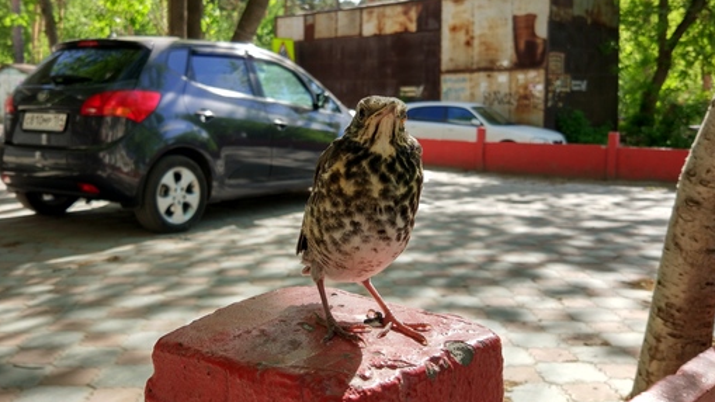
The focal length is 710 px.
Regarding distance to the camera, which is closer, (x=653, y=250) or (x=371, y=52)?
(x=653, y=250)

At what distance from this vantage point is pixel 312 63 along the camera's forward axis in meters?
24.2

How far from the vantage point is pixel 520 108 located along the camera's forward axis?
19.7 meters

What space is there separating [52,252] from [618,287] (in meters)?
4.68

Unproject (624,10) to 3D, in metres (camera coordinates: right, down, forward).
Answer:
(7.67, -5.48, 20.43)

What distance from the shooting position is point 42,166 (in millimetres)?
6388

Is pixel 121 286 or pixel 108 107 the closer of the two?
pixel 121 286

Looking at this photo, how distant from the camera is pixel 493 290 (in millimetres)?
5233

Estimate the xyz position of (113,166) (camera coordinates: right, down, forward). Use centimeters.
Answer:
(-215, -30, 618)

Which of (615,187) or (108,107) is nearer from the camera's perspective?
(108,107)

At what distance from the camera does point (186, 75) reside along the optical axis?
693 centimetres

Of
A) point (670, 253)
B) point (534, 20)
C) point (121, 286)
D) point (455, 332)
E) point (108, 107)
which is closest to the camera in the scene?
point (455, 332)

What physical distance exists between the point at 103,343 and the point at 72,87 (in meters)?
3.24

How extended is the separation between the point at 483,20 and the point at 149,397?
1979 cm

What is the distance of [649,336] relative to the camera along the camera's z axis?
129 inches

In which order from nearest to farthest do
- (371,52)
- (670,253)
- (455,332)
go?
(455,332), (670,253), (371,52)

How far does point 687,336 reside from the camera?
10.4ft

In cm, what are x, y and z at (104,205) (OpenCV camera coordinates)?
(-304, 6, 844)

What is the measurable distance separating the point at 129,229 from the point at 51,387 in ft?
12.6

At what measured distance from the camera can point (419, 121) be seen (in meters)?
17.0

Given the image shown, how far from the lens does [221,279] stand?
5.38 m

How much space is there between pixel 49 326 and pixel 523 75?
56.2 ft

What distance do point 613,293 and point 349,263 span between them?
4.00m
